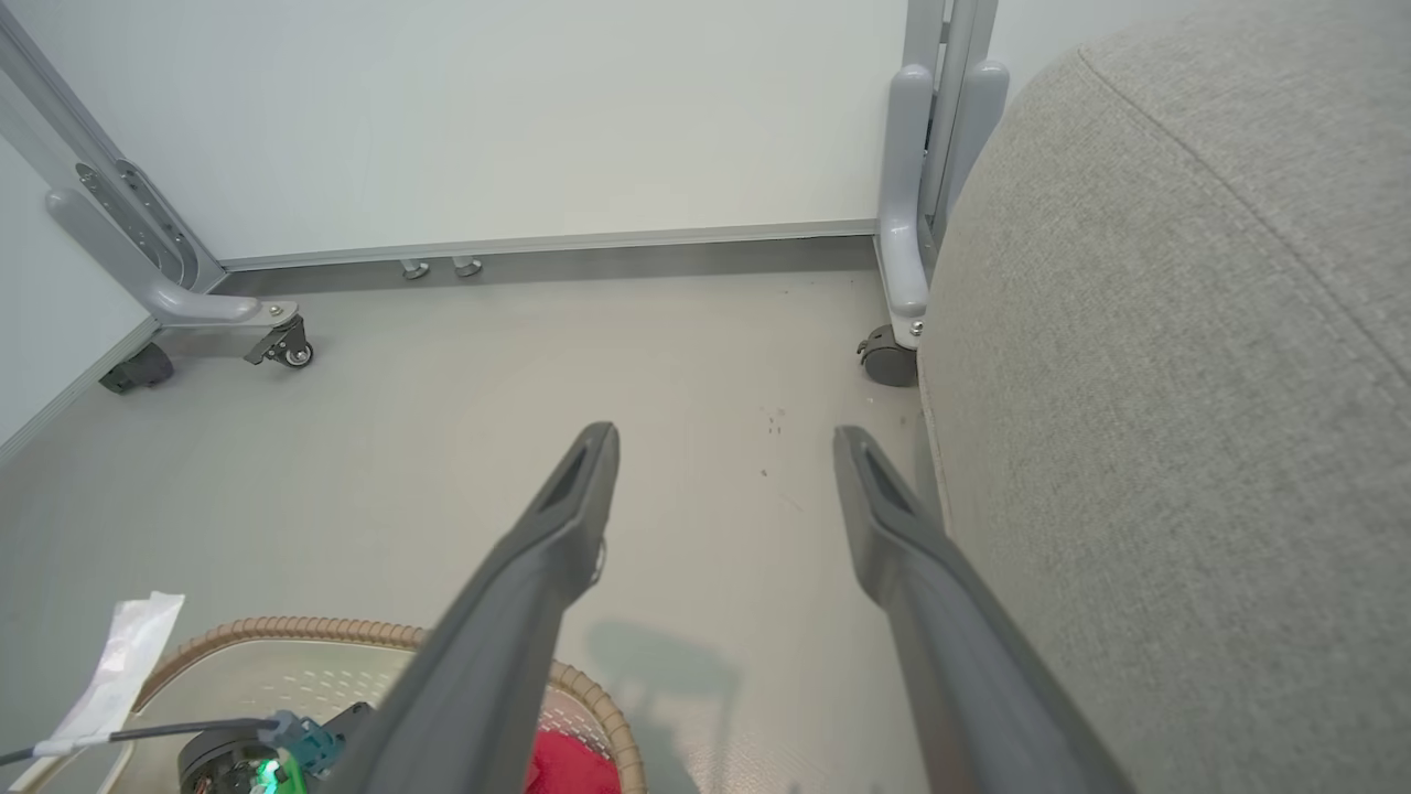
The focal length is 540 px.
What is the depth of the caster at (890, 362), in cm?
54.9
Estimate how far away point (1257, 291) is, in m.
0.137
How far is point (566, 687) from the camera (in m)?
0.254
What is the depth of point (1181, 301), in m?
0.154
